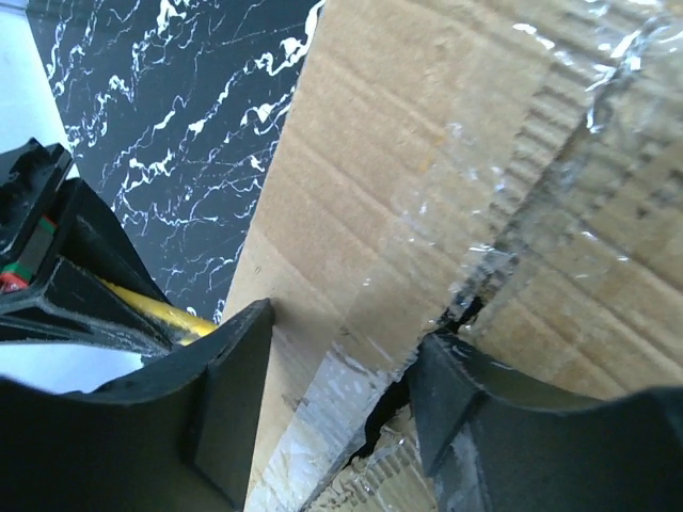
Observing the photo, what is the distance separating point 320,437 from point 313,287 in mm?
56

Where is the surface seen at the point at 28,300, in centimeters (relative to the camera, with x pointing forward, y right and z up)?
(15.0, -11.5, -1.5)

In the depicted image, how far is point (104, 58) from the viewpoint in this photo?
1.799 feet

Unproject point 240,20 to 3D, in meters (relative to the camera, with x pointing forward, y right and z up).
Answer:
(0.376, -0.093, 0.218)

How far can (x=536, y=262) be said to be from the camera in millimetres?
96

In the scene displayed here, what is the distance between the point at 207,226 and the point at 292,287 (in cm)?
36.1

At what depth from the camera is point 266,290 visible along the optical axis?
0.151 m

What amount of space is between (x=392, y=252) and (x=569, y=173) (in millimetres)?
46

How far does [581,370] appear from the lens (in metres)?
0.095

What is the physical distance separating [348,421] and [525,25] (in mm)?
119

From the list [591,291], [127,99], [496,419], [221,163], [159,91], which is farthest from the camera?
[127,99]

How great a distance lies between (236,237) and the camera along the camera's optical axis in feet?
1.455

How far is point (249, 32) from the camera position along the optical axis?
0.372 meters

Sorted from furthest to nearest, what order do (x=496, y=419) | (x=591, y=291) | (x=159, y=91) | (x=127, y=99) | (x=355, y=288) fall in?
(x=127, y=99), (x=159, y=91), (x=355, y=288), (x=591, y=291), (x=496, y=419)

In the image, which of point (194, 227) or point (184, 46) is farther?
point (194, 227)

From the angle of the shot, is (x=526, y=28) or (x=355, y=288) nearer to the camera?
(x=526, y=28)

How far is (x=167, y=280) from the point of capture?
0.558 m

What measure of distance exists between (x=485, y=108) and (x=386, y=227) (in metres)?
0.038

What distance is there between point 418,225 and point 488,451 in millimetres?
55

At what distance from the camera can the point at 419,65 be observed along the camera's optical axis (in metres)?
0.098

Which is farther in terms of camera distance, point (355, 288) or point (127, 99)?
point (127, 99)

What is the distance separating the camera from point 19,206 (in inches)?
6.12

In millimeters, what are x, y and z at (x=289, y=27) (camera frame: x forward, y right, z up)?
(342, -44, 193)
